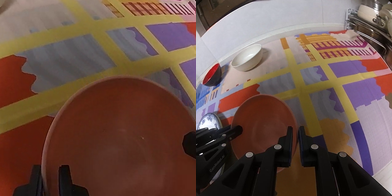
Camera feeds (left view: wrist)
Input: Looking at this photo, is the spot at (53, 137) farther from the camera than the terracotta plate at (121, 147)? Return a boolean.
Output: False
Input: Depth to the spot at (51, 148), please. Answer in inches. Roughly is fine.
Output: About 4 in
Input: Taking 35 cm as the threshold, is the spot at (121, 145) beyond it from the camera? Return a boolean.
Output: False
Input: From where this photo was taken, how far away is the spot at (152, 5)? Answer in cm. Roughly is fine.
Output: About 35 cm
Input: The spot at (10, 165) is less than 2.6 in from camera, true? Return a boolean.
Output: False
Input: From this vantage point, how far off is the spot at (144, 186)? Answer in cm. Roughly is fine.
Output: About 15 cm
